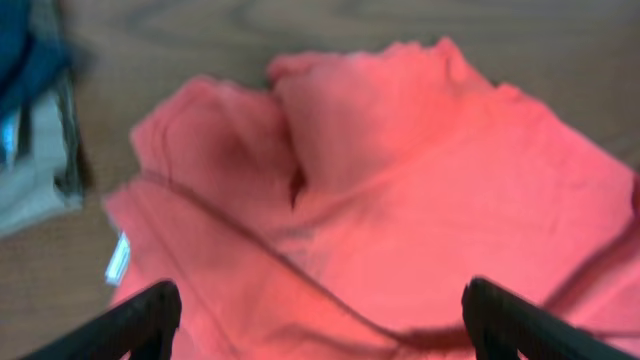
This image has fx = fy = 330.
With the gripper at the image centre, which of its sides is less likely to bump the red cloth at (456, 189), right or left? Answer: left
If the camera turned toward the red cloth at (456, 189) and badly overshot, from which edge of the view would the red cloth at (456, 189) leave, left or right? Answer: left
